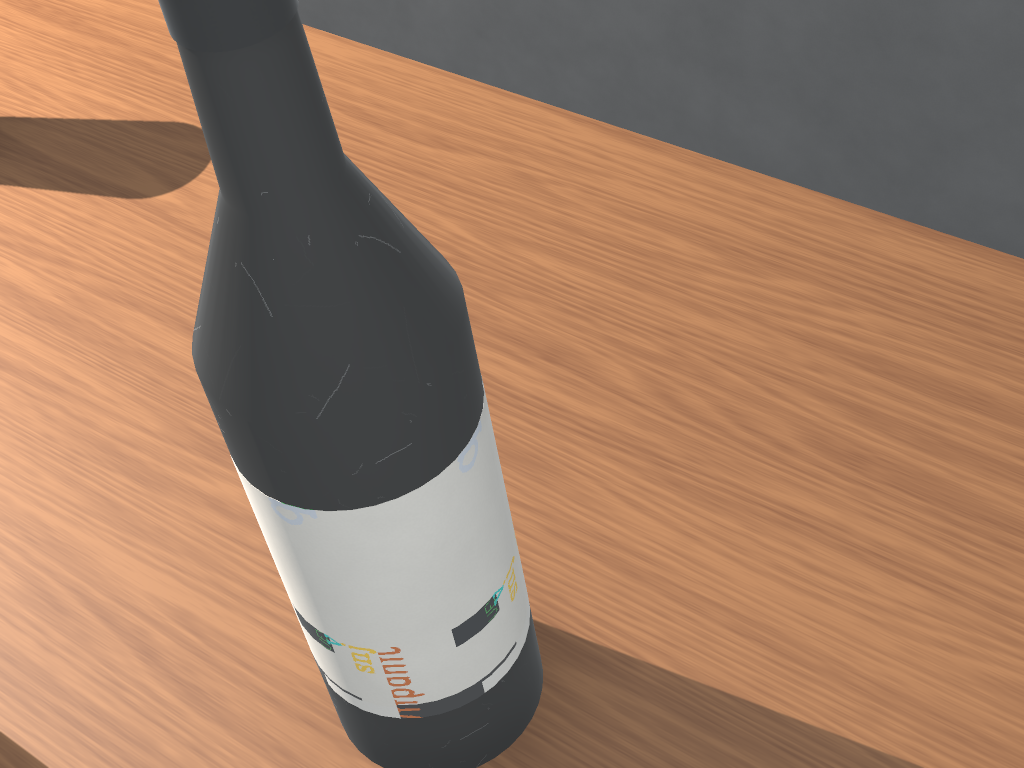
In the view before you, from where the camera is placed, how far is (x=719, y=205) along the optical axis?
70.2 cm

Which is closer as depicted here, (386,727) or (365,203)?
(365,203)

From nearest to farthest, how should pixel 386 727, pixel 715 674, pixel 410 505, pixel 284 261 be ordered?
pixel 284 261 → pixel 410 505 → pixel 386 727 → pixel 715 674

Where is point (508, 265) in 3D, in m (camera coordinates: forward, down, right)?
(0.693, -0.055, -0.002)

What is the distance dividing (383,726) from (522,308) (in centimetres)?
23.4

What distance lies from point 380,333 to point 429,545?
7.8 centimetres

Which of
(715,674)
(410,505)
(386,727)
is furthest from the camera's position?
(715,674)

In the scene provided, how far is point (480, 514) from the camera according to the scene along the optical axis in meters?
0.441

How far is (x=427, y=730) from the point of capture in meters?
0.495

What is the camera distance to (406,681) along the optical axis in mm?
472

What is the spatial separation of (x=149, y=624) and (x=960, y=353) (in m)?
0.346

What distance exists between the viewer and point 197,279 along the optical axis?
0.714 metres

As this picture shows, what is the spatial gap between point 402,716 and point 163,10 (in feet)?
0.828

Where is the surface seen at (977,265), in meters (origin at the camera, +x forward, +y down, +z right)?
(0.653, -0.052, 0.203)

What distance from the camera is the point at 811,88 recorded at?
975 millimetres

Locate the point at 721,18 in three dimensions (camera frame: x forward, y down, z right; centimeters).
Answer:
(98.1, -24.0, 13.8)

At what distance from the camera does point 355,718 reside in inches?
19.82

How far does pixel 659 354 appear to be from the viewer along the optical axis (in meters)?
0.641

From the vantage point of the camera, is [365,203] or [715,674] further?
[715,674]

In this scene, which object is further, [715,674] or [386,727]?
[715,674]

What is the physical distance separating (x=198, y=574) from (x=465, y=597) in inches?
6.96

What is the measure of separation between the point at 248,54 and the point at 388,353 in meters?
0.087

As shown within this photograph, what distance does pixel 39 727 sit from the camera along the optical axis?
55.3 cm
